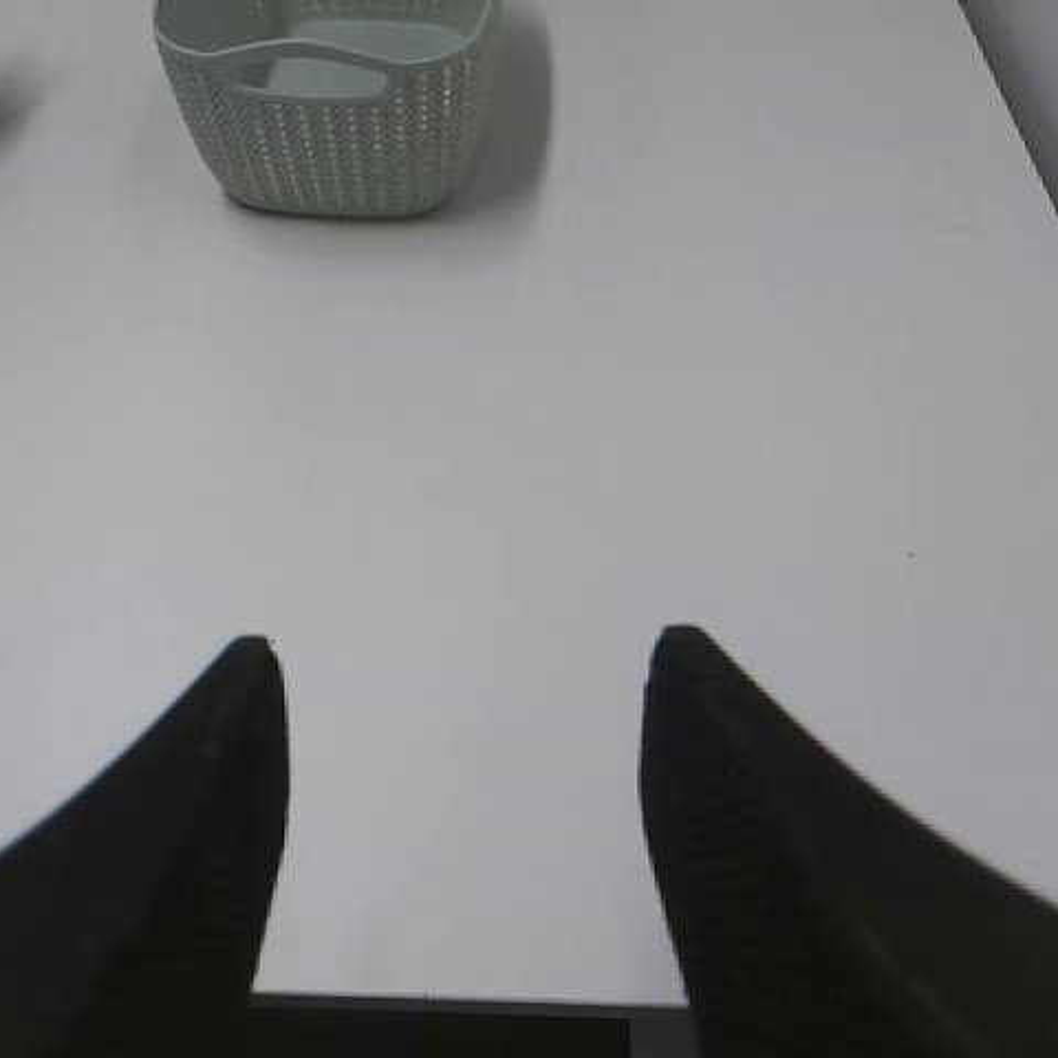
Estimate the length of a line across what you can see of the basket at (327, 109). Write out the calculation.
Actual size ≈ 13.7 cm
Edges: (181, 108), (488, 108)
Apparent size = 488 − 181 = 307 px
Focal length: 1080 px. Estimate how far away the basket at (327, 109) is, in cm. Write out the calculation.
Distance = focal length × actual size ÷ apparent size = 1080 × 13.7 ÷ 307 = 48.2 cm
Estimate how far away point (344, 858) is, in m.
0.331
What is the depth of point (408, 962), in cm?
31.3
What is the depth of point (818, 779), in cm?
8.7
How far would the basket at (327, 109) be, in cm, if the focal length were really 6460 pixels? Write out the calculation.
Distance = focal length × actual size ÷ apparent size = 6460 × 13.7 ÷ 307 = 288.3 cm
